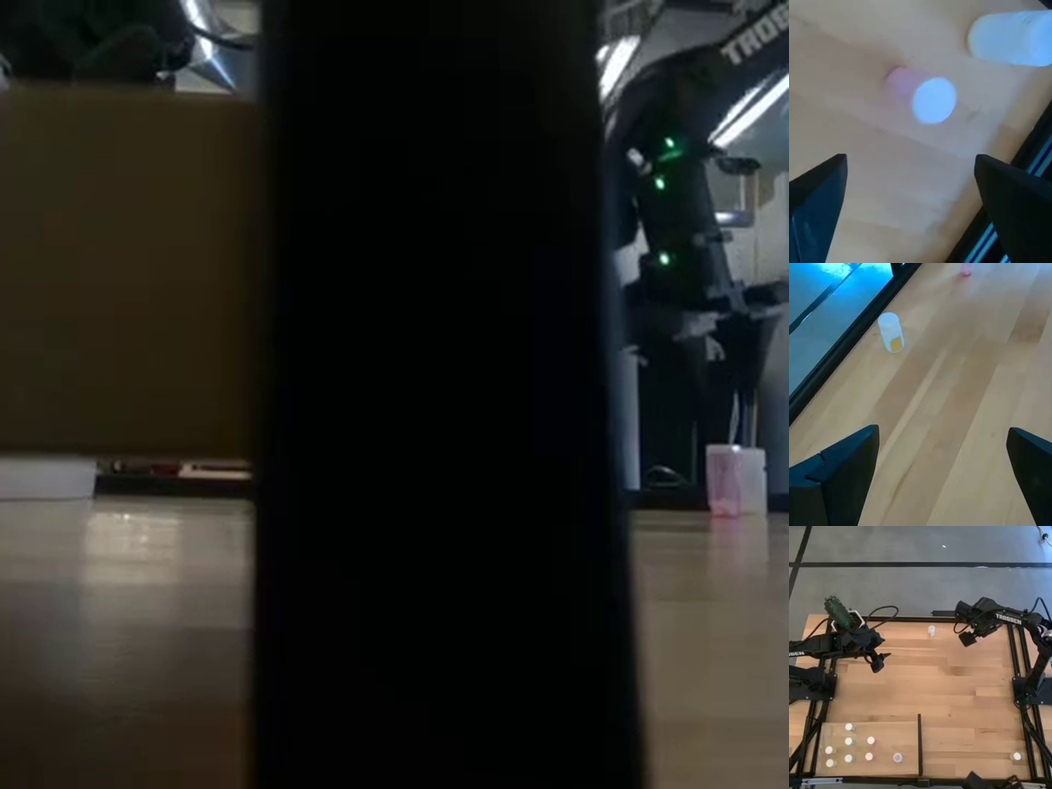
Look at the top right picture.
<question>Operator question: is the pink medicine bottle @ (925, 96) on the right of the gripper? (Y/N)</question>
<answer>Y</answer>
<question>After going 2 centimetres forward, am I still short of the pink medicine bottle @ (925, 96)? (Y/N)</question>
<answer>Y</answer>
